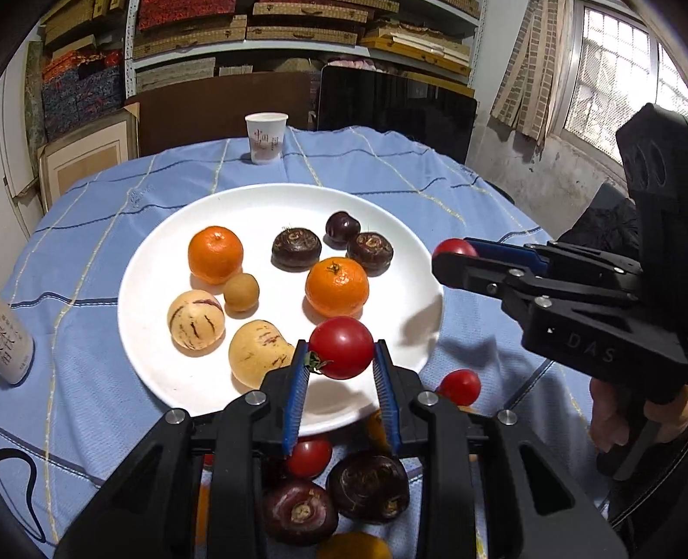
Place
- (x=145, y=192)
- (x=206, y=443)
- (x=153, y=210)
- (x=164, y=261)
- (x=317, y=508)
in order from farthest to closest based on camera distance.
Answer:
(x=145, y=192) > (x=153, y=210) > (x=164, y=261) > (x=317, y=508) > (x=206, y=443)

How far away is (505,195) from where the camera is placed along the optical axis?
4.241 feet

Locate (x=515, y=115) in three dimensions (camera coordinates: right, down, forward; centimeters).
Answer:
(93.6, -89.4, 102.0)

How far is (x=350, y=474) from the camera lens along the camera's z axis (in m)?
0.112

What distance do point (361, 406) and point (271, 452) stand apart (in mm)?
75

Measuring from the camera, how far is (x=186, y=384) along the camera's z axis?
13.3 cm

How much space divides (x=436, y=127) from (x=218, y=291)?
1546mm

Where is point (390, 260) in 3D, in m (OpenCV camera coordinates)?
(0.041, -0.017, 0.234)

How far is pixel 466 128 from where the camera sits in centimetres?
135.9

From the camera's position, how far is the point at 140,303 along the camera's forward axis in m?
0.155

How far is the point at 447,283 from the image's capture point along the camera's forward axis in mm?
135

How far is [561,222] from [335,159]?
1.302 metres

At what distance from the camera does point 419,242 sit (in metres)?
0.234

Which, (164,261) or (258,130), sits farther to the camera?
(258,130)

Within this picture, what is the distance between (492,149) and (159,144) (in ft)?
6.015

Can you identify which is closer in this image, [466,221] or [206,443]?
[206,443]

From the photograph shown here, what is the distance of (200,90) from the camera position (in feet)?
2.734

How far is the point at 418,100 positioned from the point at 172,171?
129.2 centimetres

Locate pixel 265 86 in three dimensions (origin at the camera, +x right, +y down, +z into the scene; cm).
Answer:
(-35.2, -87.6, 94.1)

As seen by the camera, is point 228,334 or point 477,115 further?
point 477,115

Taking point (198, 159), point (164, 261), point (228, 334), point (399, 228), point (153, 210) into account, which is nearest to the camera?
point (228, 334)

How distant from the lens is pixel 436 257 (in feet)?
0.449

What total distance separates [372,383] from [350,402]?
0.022 m
